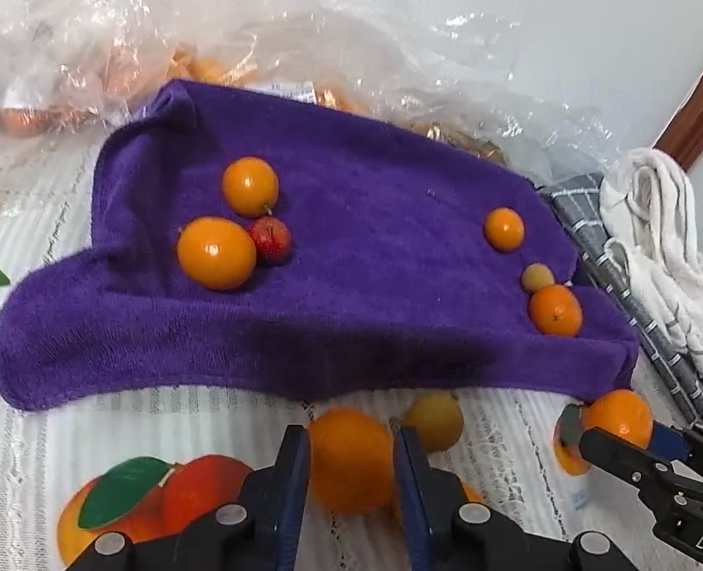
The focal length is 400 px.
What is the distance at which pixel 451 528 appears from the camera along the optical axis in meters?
0.07

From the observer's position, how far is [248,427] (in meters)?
0.15

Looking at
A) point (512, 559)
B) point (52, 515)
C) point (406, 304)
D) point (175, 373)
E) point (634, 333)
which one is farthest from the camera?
point (634, 333)

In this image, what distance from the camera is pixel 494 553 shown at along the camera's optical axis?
0.06 meters

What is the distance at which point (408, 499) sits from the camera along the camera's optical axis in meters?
0.09

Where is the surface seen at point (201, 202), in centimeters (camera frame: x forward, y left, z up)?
(21.4, 8.4, 4.9)

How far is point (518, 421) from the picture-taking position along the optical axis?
0.20 metres

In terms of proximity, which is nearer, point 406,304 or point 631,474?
point 631,474

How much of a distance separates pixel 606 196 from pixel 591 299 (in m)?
0.22

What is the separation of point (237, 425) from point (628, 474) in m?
0.18

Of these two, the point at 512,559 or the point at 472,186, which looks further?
the point at 472,186

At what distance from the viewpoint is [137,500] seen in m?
0.11

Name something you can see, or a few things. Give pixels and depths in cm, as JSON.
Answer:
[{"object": "small red fruit", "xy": [271, 238], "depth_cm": 19.1}, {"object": "orange", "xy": [348, 461], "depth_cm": 12.3}, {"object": "yellowish fruit", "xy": [437, 421], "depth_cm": 16.0}, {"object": "purple towel", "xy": [332, 274], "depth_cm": 21.4}]

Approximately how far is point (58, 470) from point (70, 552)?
30 millimetres

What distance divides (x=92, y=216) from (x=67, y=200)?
0.152 feet

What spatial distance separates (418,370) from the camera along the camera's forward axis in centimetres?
17.6

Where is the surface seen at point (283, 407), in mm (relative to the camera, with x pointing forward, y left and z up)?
(158, 28, -50)

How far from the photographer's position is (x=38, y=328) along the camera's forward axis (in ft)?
0.35
